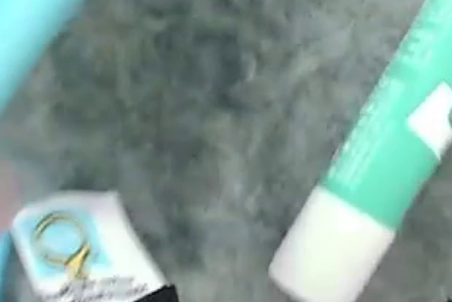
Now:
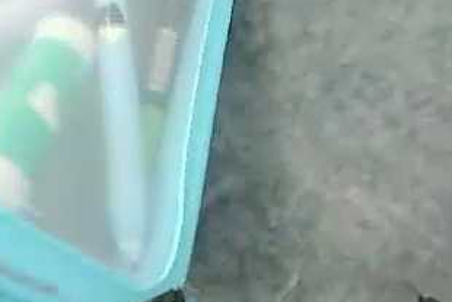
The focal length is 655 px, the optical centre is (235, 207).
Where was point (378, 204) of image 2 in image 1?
out of view
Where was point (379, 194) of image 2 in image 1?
out of view
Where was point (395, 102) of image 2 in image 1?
out of view
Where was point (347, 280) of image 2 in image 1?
out of view
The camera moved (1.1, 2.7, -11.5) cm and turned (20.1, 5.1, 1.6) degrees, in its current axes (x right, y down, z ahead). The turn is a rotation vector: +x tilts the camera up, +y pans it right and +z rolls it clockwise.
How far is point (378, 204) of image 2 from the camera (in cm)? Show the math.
Match in image 1: out of view, so can't triangulate
Estimated depth ≈ 27.3 cm
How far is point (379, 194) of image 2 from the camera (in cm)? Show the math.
Match in image 1: out of view, so can't triangulate
Estimated depth ≈ 27.4 cm
